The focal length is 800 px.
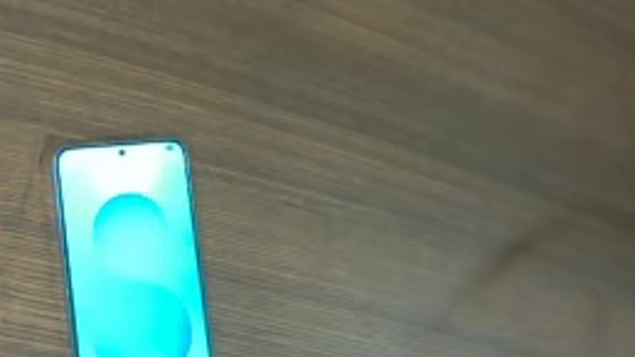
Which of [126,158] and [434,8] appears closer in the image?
[126,158]

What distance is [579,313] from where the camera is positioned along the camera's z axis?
1.784 ft

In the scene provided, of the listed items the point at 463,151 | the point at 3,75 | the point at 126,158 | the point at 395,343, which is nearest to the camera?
the point at 3,75

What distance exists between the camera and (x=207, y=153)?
0.424 metres

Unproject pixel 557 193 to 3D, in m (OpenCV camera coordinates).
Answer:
(0.149, 0.009, 0.549)

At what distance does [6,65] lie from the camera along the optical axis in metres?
0.372

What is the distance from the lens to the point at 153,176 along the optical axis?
15.78 inches

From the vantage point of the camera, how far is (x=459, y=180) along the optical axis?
1.668 feet

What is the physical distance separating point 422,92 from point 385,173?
5.9 centimetres

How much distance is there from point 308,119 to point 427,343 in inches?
5.70

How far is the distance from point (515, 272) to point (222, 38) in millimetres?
232

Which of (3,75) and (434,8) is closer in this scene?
(3,75)

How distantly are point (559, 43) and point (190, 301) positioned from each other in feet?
1.043

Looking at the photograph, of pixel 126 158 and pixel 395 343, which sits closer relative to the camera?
pixel 126 158

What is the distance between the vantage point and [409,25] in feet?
1.658

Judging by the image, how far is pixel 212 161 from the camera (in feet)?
1.391

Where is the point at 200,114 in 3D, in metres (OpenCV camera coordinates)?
(-0.063, -0.034, 0.424)

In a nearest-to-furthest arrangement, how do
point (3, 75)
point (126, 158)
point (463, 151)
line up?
point (3, 75) < point (126, 158) < point (463, 151)

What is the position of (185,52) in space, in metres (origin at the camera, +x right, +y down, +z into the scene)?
(-0.071, -0.068, 0.424)

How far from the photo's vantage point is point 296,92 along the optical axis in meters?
0.457

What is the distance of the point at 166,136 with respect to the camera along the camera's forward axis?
0.412 m

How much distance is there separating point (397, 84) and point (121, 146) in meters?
0.181

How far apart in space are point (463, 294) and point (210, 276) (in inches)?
6.43
